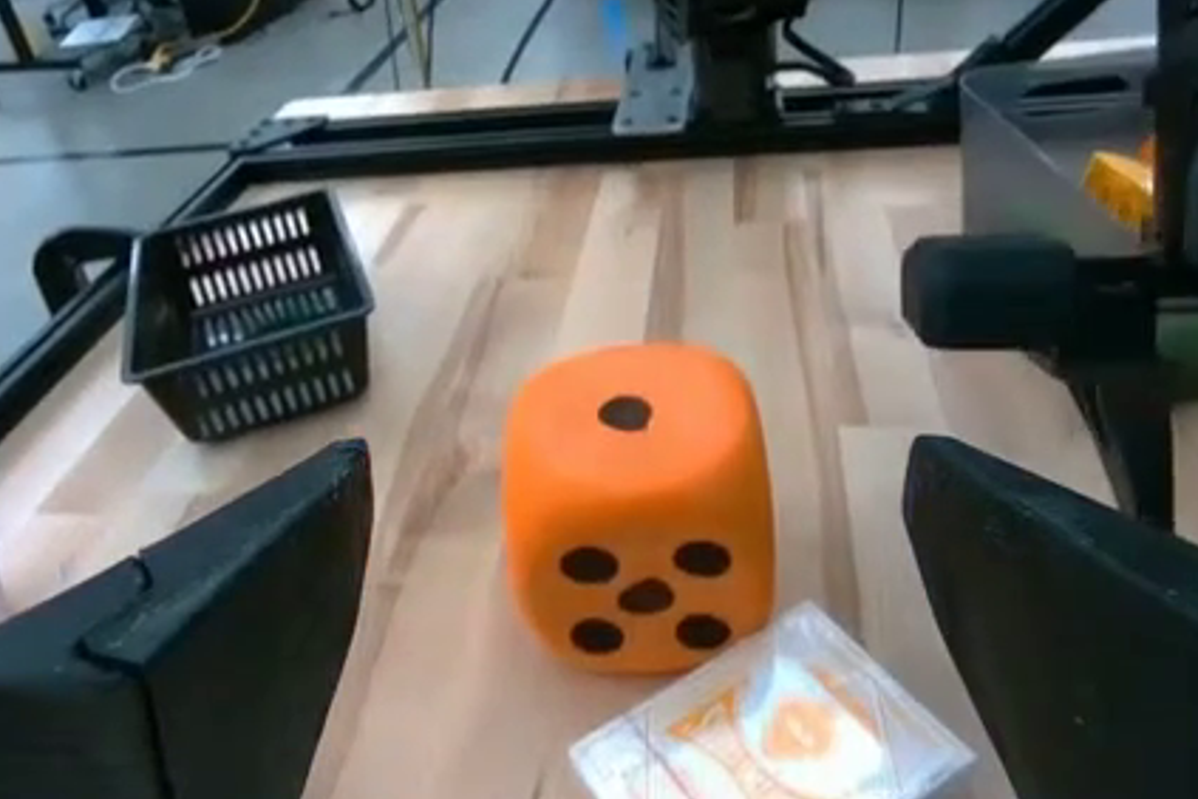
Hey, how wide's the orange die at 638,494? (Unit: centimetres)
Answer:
Roughly 7.8 centimetres
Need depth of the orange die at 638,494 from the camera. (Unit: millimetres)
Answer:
Roughly 260 millimetres
